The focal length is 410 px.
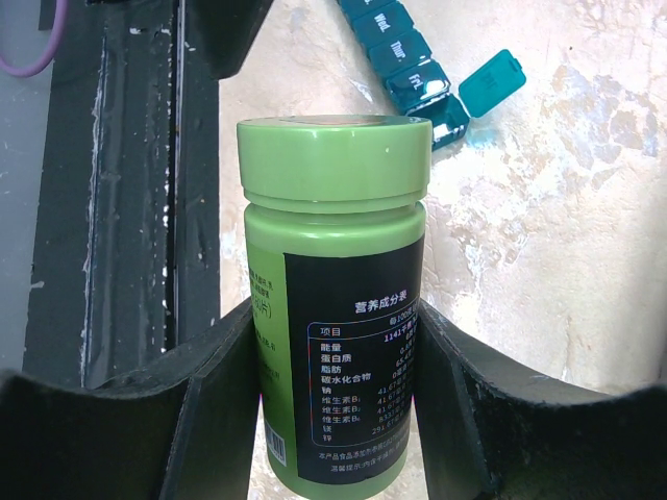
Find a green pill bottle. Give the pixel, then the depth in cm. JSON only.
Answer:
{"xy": [331, 261], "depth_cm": 9.2}

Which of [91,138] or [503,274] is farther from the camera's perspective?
[91,138]

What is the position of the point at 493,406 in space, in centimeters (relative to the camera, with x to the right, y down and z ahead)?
(2.4, 2.4, 6.6)

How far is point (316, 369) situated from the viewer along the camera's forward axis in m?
0.104

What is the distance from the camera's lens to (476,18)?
31.5 centimetres

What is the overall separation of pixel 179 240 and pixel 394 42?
0.216 metres

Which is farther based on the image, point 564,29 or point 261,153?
point 564,29

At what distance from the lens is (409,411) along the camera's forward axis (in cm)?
12.8

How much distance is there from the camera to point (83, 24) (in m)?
0.361

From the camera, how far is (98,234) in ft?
1.036

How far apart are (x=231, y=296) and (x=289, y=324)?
207 mm

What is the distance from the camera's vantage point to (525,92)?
296 mm

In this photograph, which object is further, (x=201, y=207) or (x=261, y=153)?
(x=201, y=207)

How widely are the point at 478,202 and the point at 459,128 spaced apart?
0.172 feet

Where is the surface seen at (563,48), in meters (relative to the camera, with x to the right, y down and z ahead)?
(0.164, -0.154, 0.299)

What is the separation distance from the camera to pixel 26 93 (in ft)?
1.158

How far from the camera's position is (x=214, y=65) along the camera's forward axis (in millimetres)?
154

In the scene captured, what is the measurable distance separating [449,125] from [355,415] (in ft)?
0.783

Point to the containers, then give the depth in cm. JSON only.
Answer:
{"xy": [412, 63], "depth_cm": 28.8}
